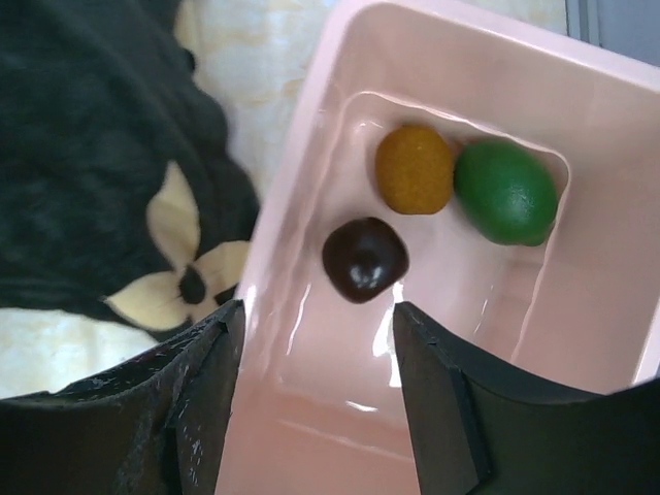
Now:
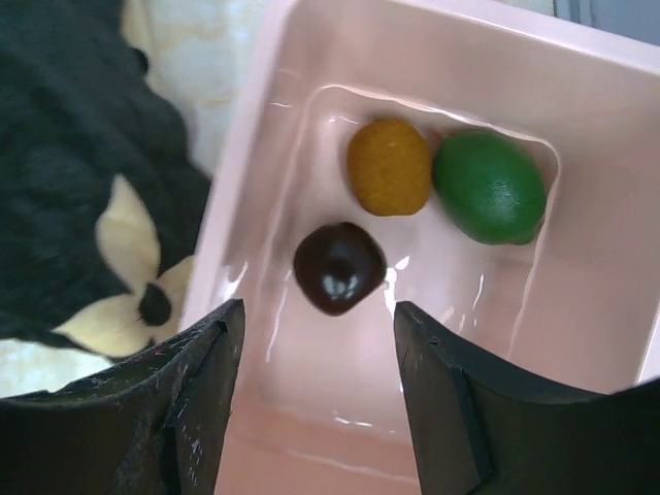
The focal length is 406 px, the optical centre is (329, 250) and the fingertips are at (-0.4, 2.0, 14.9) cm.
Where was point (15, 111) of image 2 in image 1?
[94, 97]
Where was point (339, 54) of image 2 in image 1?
[379, 64]
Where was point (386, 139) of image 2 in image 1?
[414, 143]
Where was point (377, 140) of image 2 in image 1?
[406, 144]
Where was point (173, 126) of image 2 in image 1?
[217, 121]
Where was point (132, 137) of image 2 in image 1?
[184, 128]
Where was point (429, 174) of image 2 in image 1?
[451, 177]
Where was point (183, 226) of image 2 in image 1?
[220, 214]
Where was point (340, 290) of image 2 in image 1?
[365, 279]
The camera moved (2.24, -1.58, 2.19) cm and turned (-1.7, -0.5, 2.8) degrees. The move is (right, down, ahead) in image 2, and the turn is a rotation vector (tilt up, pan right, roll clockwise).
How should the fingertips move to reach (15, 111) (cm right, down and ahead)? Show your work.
Same point in image 1: (94, 97)
Lens distortion: small
Corrected for the turn = (94, 97) rotated by (1.7, 0.5, -2.8) degrees = (89, 96)
Shift in x = 89 − 15 = 74 px
Pixels from centre = 89 − 329 = -240 px
Depth = (focal length × move right − pixels from centre × move ahead) / shift = (406 × 2.24 − (-240) × 2.19) / 74 = (909.44 − (-525.6)) / 74 = 1435.04 / 74 = 19.4 cm
Right of the camera ≈ -15.2 cm
Down from the camera ≈ -6.8 cm
From the fingertips = (right, down, depth) − fingertips = (-15.2, -6.8, 19.4) − (-0.4, 2.0, 14.9) = (-14.8, -8.8, 4.5) cm
Would the fingertips close on that exact spot? no
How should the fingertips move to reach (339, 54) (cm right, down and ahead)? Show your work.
Same point in image 1: (379, 64)
Lens distortion: small
Corrected for the turn = (379, 64) rotated by (1.7, 0.5, -2.8) degrees = (374, 47)
Shift in x = 374 − 339 = 35 px
Pixels from centre = 374 − 329 = 45 px
Depth = (focal length × move right − pixels from centre × move ahead) / shift = (406 × 2.24 − 45 × 2.19) / 35 = (909.44 − 98.55) / 35 = 810.89 / 35 = 23.2 cm
Right of the camera ≈ 0.6 cm
Down from the camera ≈ -11.3 cm
From the fingertips = (right, down, depth) − fingertips = (0.6, -11.3, 23.2) − (-0.4, 2.0, 14.9) = (1.0, -13.3, 8.3) cm
Would the fingertips close on that exact spot? no
